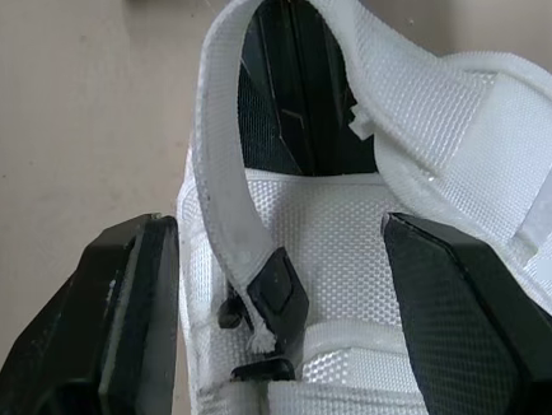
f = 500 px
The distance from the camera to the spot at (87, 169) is 7.0 in.
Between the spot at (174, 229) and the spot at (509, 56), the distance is 3.7 in.
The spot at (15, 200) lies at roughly 6.9 in from the camera.
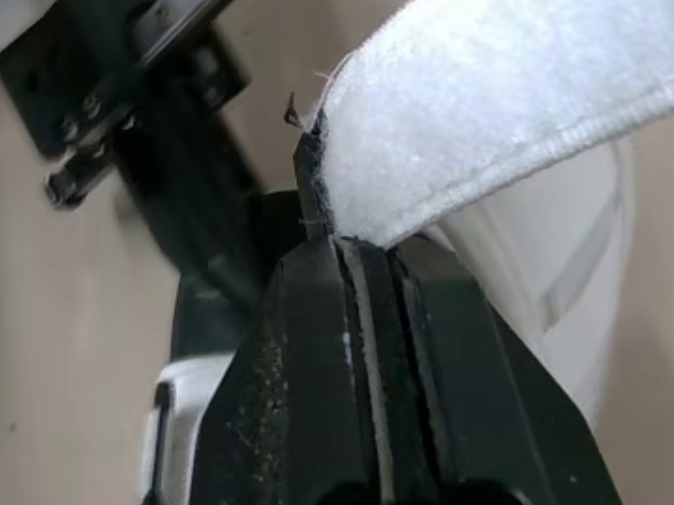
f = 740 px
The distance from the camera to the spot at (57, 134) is 7.2 in.
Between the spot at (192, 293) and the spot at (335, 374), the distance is 5.3 in.
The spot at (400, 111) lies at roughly 3.1 in from the camera.
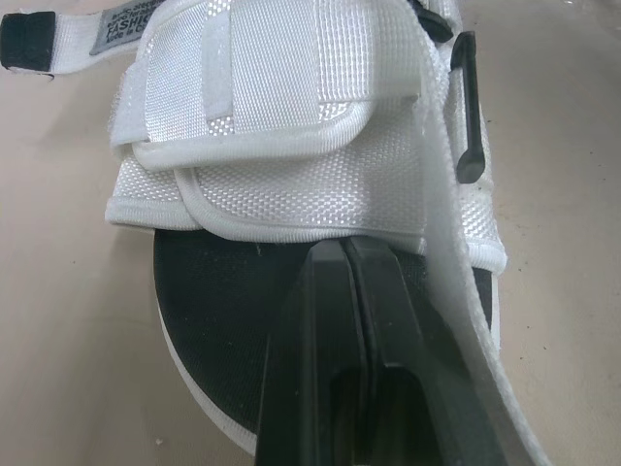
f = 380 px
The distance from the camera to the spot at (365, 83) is 3.4 in.
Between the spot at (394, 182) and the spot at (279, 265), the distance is 1.4 in.
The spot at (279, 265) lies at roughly 4.0 in from the camera.
